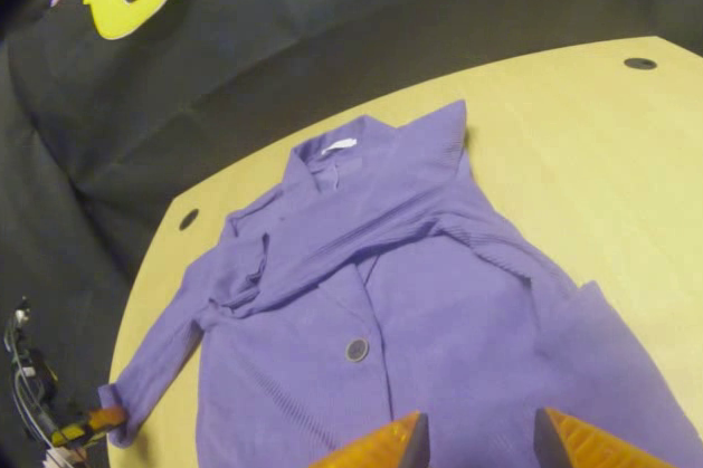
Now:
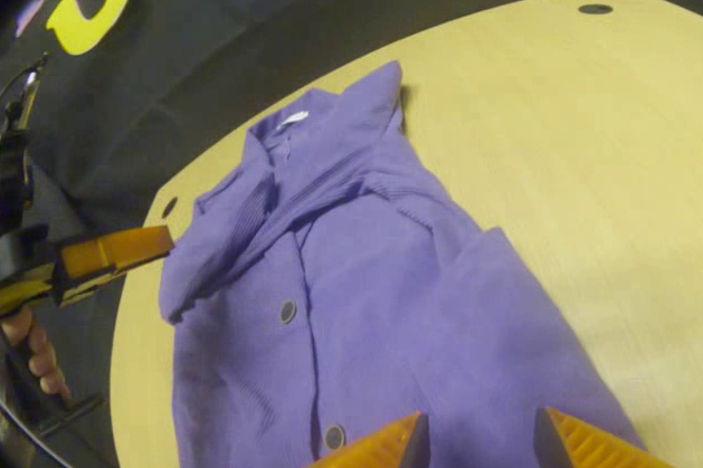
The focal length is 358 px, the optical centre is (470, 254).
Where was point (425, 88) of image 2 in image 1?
[484, 130]
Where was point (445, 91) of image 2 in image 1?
[504, 134]
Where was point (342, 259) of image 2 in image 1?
[419, 299]
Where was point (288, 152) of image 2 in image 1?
[337, 180]
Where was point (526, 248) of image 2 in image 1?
[607, 299]
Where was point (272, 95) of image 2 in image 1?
[313, 115]
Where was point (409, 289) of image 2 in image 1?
[499, 334]
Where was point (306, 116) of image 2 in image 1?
[355, 144]
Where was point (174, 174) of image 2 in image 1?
[195, 184]
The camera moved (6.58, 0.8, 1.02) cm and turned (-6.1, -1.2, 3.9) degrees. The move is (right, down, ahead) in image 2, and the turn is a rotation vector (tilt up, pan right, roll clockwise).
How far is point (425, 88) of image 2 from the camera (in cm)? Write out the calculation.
Match in image 1: (484, 130)
Lens distortion: too large to triangulate
Depth ≈ 38.6 cm
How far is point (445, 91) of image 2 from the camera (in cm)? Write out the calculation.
Match in image 1: (504, 134)
Lens distortion: too large to triangulate
Depth ≈ 36.7 cm
